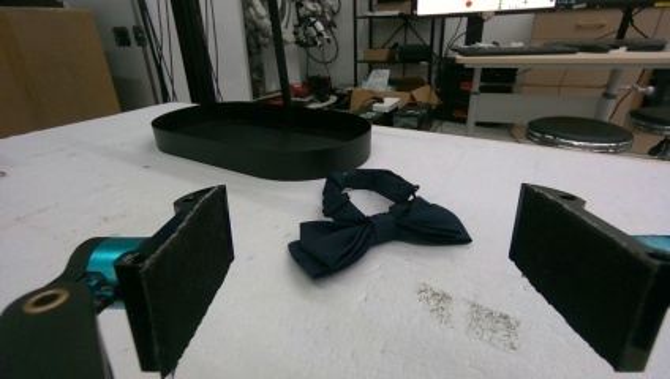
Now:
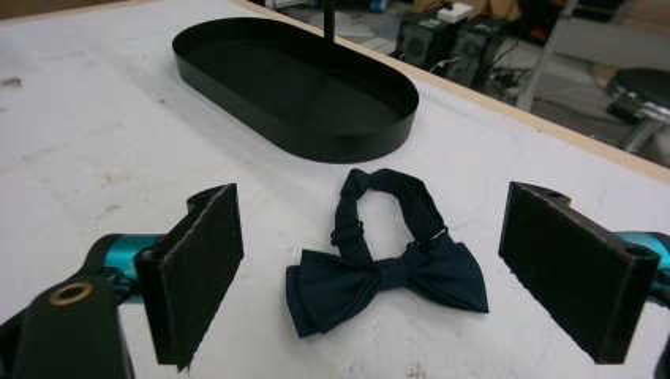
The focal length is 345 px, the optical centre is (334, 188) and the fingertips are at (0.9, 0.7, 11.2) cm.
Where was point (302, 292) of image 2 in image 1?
[308, 249]
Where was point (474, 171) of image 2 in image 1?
[431, 166]
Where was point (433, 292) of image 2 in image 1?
[421, 231]
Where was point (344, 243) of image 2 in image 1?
[334, 212]
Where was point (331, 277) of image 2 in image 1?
[330, 233]
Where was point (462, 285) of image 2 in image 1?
[443, 223]
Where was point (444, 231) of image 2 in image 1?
[416, 190]
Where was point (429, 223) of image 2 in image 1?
[402, 187]
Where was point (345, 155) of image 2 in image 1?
[320, 170]
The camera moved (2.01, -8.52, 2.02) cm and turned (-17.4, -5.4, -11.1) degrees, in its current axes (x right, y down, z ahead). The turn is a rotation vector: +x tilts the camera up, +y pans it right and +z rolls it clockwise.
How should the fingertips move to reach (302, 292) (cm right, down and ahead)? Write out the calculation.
Match in image 1: (308, 249)
Lens distortion: small
With the camera's turn undone = (308, 249) rotated by (17.4, 5.4, 11.1) degrees = (340, 141)
Shift in y = 141 - 292 = -151 px
Pixels from centre = 141 - 188 = -47 px
Depth = (focal length · move down - pixels from centre · move ahead) / shift = (345 · (-8.52) - (-47) · 2.02) / (-151) = (-2939.4 - (-94.94)) / (-151) = -2844.46 / (-151) = 18.8 cm
Right of the camera = (x - centre x) · depth / focal length = (302 - 334) · 18.8 / 345 = -1.7 cm
Down from the camera = (y - centre y) · depth / focal length = (292 - 188) · 18.8 / 345 = 5.7 cm
Offset = (right, down, depth) - fingertips = (-1.7, 5.7, 18.8) - (0.9, 0.7, 11.2) = (-2.6, 5.0, 7.6) cm
Between the fingers? no
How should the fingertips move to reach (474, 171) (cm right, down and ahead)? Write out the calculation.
Match in image 1: (431, 166)
Lens distortion: small
With the camera's turn undone = (431, 166) rotated by (17.4, 5.4, 11.1) degrees = (488, 78)
Shift in y = 78 - 171 = -93 px
Pixels from centre = 78 - 188 = -110 px
Depth = (focal length · move down - pixels from centre · move ahead) / shift = (345 · (-8.52) - (-110) · 2.02) / (-93) = (-2939.4 - (-222.2)) / (-93) = -2717.2 / (-93) = 29.2 cm
Right of the camera = (x - centre x) · depth / focal length = (474 - 334) · 29.2 / 345 = 11.8 cm
Down from the camera = (y - centre y) · depth / focal length = (171 - 188) · 29.2 / 345 = -1.4 cm
Offset = (right, down, depth) - fingertips = (11.8, -1.4, 29.2) - (0.9, 0.7, 11.2) = (10.9, -2.1, 18.0) cm
Between the fingers? no
